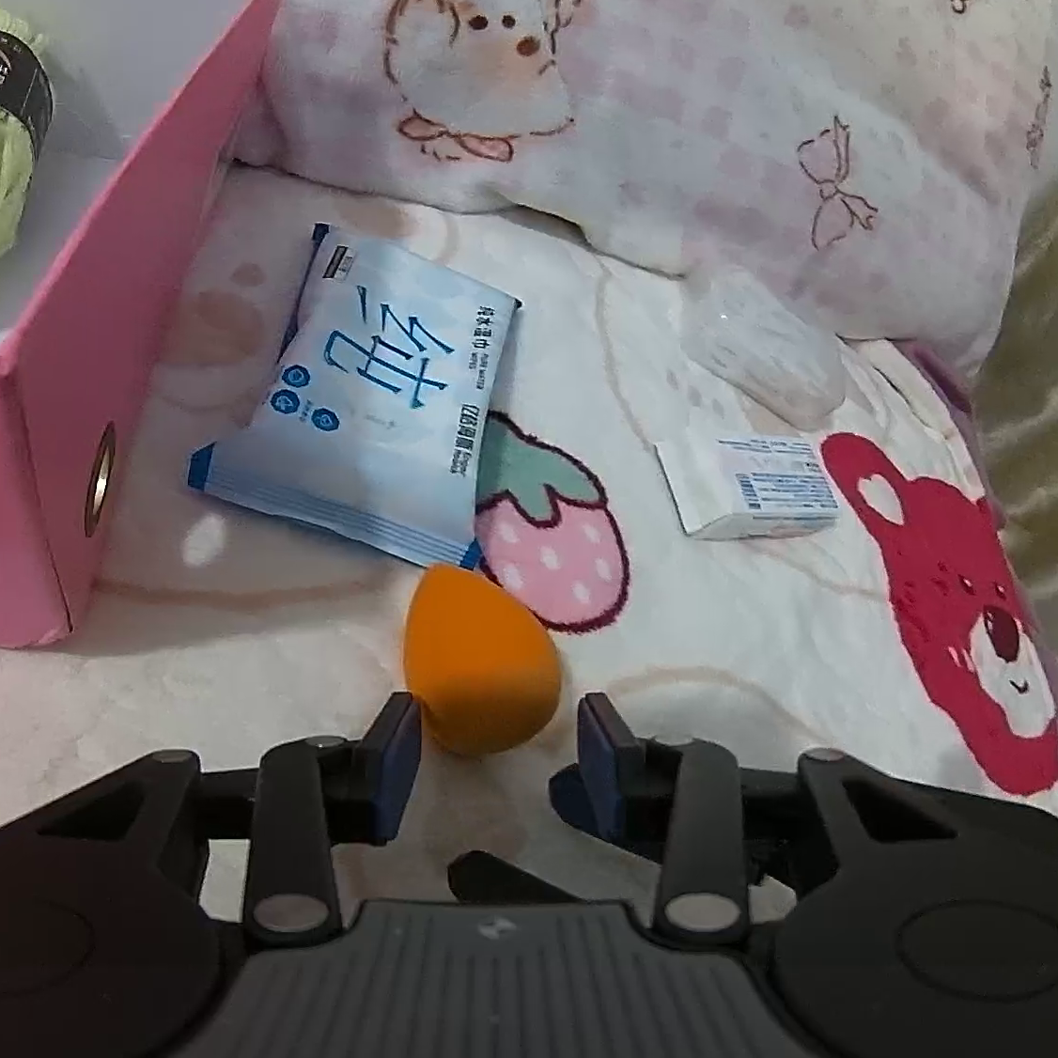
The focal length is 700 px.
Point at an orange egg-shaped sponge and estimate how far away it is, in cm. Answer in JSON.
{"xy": [481, 660], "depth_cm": 15.9}
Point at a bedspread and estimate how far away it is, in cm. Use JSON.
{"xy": [236, 633], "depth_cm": 17.2}
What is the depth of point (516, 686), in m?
0.159
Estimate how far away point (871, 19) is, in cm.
26.5
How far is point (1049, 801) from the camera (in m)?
0.294
